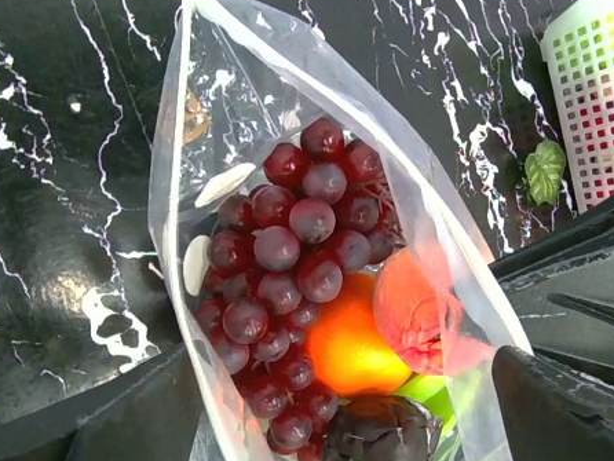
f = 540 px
From this photo, how wide is the dark red fruit seen at (287, 164)? No need to be exact. It measures about 2 cm.
How much is the distance from the dark red fruit seen at (287, 164) to the basket seen at (598, 47)? No need to be exact. It's about 31 cm.
Hey, which is nearer the camera, the orange seen at (353, 359) or the bag seen at (252, 74)? The orange is closest.
Find the real distance, not the image one, between the bag seen at (252, 74) and the orange seen at (353, 359). No need to be exact. Around 18 cm, point to point.
